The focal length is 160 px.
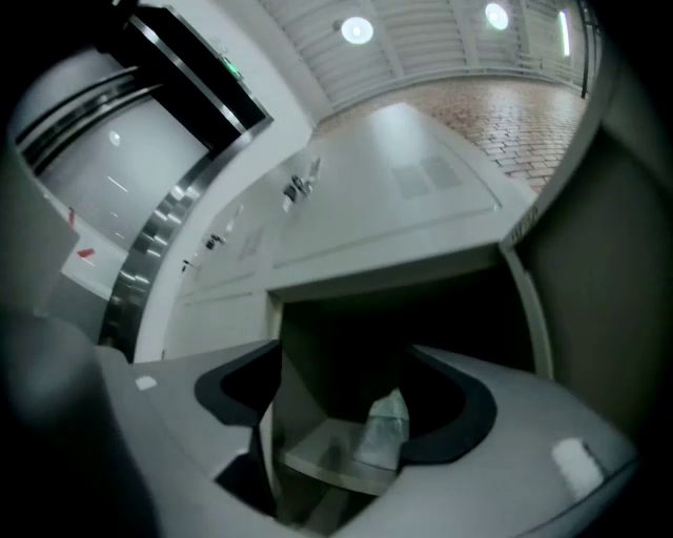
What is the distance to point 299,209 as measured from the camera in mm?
235

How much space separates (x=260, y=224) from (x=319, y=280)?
0.211 meters

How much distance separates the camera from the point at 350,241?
0.512ft

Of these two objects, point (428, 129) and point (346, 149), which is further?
point (346, 149)

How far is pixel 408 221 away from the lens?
0.134m

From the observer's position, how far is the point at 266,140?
1.185 metres

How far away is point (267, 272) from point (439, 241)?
0.645 ft

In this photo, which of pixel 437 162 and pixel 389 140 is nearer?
pixel 437 162

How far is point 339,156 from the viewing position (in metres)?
0.266

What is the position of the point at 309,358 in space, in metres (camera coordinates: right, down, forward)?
(-0.042, 0.135, 0.213)

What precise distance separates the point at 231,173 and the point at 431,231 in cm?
117.4

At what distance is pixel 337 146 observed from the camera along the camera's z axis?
0.297 m

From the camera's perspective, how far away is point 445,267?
0.114 metres

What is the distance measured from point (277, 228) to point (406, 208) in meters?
0.193

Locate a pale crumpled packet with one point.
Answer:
(384, 430)

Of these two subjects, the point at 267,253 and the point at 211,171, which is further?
the point at 211,171

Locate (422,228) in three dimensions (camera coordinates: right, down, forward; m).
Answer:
(0.072, -0.033, 0.125)

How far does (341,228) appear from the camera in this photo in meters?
0.171
